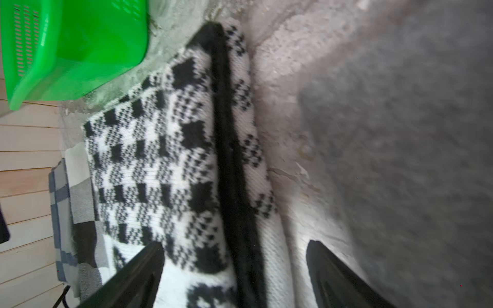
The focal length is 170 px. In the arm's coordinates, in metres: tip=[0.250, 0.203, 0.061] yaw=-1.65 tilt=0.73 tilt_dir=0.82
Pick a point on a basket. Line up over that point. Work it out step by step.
Basket: at (72, 43)
Where the gripper would land: (261, 233)
Gap right in the image ≈ -0.177 m
Gap up in the image ≈ 0.145 m
Image right, in the arm's axes = (cos(yaw), sin(yaw)) = (cos(-1.65), sin(-1.65)) = (-0.079, -0.997)
Image up, in the arm's axes = (-sin(yaw), cos(yaw)) = (0.997, -0.079)
Move = gap right * image right + gap up * image up = -0.177 * (-0.079, -0.997) + 0.145 * (0.997, -0.079) = (0.159, 0.165) m
New position = tip + move = (0.250, 0.203) + (0.159, 0.165) = (0.409, 0.368) m
Length of the move = sqrt(0.159^2 + 0.165^2) = 0.229 m
Lined up already (within 0.02 m)? 0.229 >= 0.02, so no
